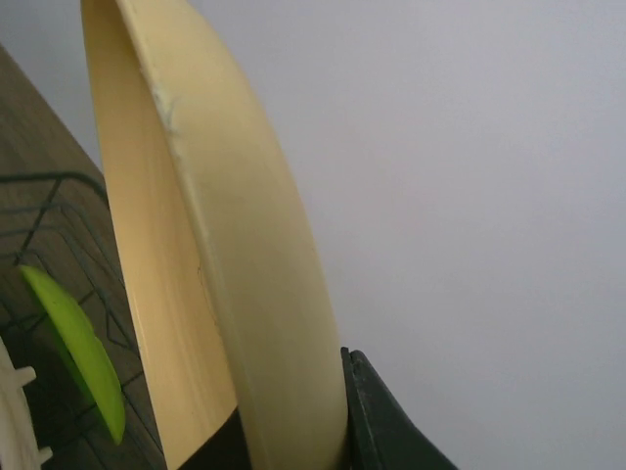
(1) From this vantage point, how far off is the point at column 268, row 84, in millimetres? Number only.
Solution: 376
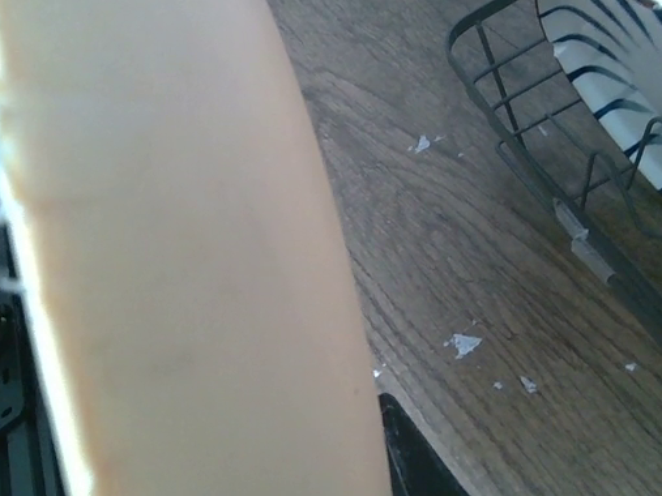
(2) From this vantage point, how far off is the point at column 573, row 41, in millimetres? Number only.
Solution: 259
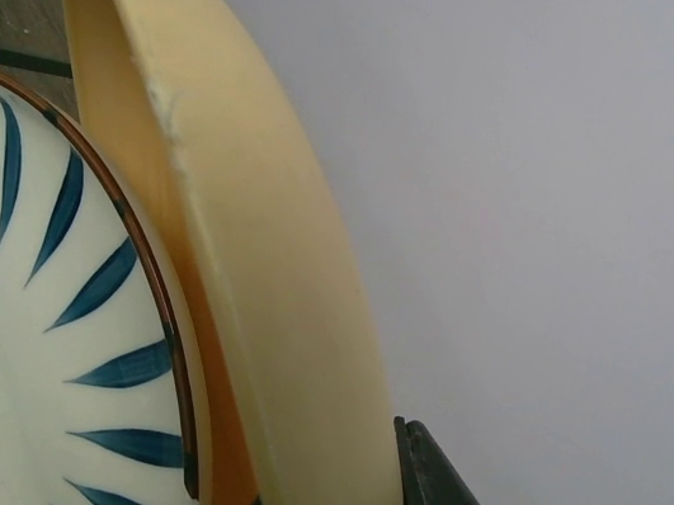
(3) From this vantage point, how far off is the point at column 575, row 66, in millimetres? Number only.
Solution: 318
